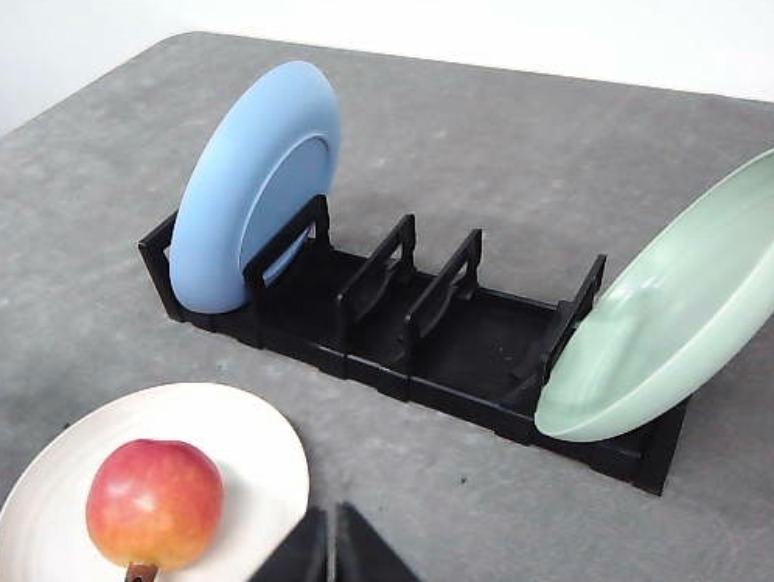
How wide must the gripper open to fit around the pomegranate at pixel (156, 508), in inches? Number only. 3.1
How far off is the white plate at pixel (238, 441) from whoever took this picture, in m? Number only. 0.486
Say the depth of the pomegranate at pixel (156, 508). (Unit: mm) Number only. 387
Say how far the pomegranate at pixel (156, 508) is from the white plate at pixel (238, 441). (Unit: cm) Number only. 10.7
